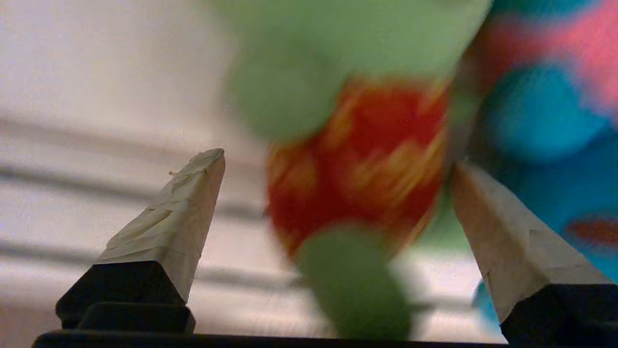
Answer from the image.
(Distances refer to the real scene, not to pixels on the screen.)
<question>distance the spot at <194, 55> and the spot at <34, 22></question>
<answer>75 millimeters</answer>
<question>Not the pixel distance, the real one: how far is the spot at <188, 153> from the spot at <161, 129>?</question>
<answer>19 millimeters</answer>
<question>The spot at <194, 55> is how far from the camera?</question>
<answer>155 millimeters</answer>
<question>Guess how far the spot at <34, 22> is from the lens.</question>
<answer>147 millimeters</answer>
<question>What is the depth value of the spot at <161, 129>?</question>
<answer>170 millimeters</answer>
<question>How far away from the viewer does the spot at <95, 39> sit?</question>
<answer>151 millimeters</answer>
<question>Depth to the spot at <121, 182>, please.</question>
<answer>176 millimeters</answer>
